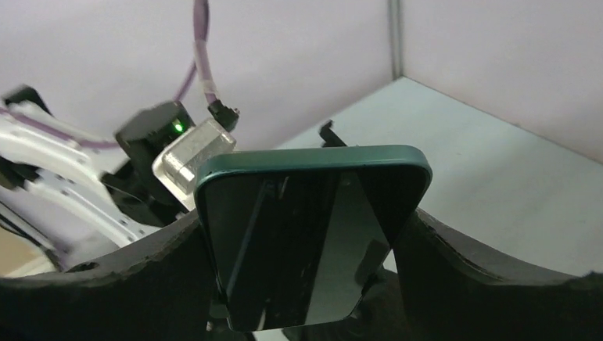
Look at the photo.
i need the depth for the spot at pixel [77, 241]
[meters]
Approx. 0.802 m.
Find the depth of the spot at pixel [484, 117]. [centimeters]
Approx. 80.2 cm.
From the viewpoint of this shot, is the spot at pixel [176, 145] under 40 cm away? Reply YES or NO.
YES.
